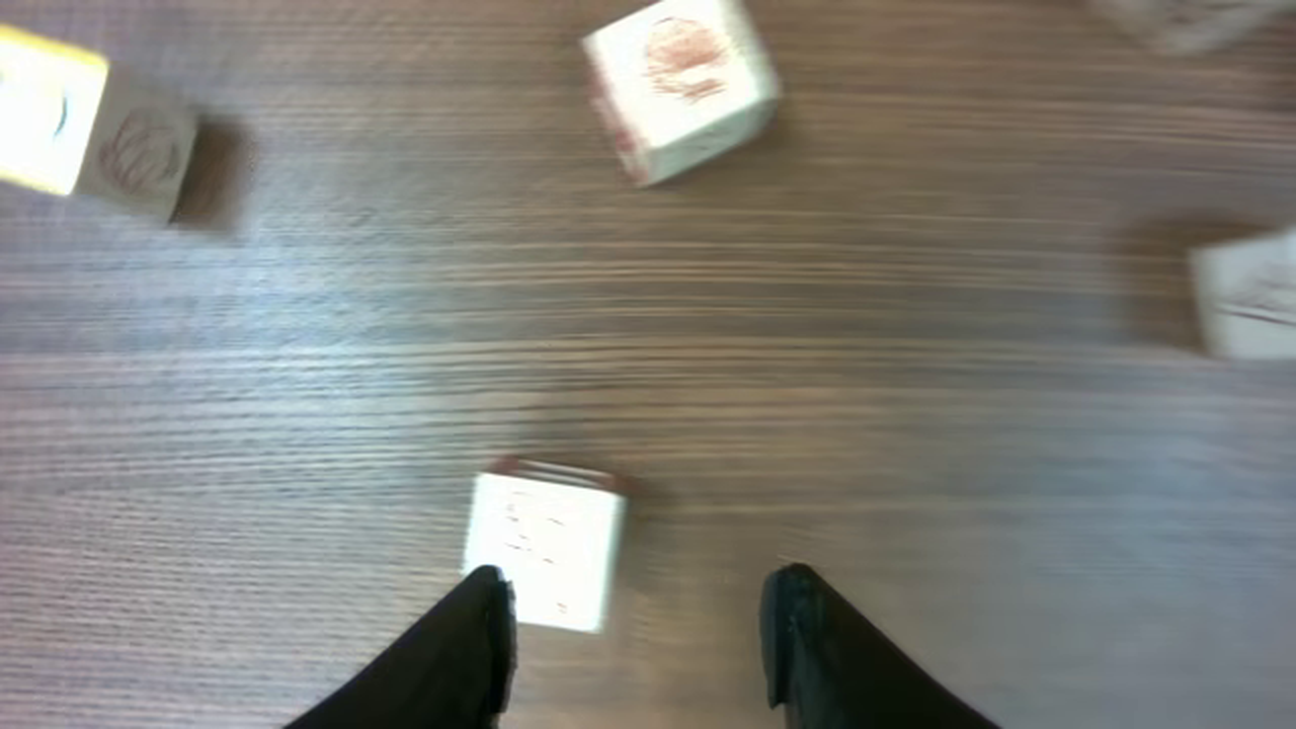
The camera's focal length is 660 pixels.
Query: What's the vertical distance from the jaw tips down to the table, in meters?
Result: The tips are 0.077 metres up.
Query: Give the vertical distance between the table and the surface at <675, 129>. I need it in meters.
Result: It's 0.029 metres up.
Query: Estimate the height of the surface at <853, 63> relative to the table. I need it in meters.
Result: Its height is 0.000 metres.
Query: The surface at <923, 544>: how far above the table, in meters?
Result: Its height is 0.000 metres.
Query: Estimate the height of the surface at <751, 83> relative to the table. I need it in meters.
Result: It's 0.030 metres up.
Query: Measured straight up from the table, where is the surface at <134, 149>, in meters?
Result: Its height is 0.018 metres.
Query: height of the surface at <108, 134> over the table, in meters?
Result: Its height is 0.026 metres.
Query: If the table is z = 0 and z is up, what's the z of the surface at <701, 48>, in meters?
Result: It's 0.031 metres up.
